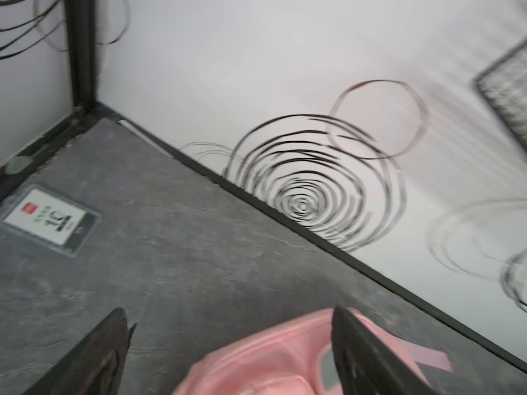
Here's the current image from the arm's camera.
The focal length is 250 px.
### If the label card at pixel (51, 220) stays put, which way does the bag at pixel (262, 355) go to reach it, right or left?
left

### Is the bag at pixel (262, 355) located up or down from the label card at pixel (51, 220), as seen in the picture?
down

